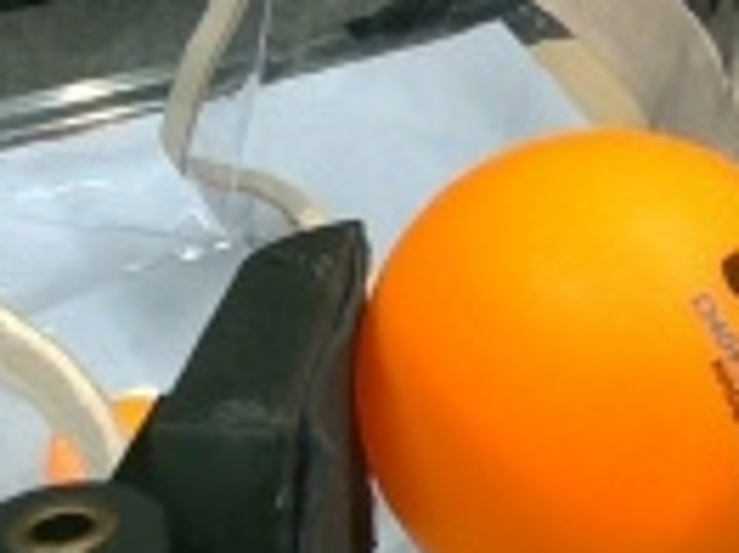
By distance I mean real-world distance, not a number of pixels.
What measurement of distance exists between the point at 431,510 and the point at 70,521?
27 mm

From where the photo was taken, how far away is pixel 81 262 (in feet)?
1.311

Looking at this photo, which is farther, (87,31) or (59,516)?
(87,31)

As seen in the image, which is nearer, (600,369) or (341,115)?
(600,369)

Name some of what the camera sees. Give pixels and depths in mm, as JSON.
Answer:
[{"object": "orange ball", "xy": [606, 380], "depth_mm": 81}]

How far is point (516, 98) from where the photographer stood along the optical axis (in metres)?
0.474

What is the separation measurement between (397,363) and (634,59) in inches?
8.01

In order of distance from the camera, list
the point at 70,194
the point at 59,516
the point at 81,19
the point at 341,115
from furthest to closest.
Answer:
the point at 341,115 → the point at 70,194 → the point at 81,19 → the point at 59,516

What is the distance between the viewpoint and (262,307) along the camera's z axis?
90 millimetres

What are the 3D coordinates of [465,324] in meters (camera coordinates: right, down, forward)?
(0.007, 0.003, 0.086)

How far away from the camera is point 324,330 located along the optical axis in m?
0.087

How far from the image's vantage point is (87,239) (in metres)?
0.404

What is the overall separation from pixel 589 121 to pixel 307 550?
0.411m

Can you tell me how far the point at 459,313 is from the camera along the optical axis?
0.086 meters

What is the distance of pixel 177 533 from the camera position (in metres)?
0.075

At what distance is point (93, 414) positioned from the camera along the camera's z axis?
15.4 cm

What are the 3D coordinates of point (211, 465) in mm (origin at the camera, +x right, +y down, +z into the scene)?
(-9, 11, 73)

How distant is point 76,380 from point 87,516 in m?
0.088
